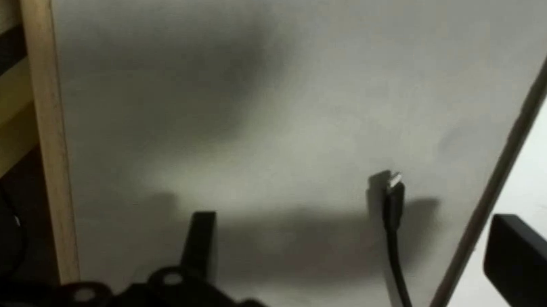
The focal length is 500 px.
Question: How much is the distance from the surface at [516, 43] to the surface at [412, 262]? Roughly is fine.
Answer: 4 inches

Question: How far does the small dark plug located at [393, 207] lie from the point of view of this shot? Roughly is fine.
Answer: 7 inches

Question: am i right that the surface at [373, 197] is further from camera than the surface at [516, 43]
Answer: Yes

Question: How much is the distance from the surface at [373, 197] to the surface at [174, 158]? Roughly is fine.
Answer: 3 inches

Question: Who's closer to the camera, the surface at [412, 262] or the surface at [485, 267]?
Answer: The surface at [485, 267]

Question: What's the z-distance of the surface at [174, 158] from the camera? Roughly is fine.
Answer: 7 inches

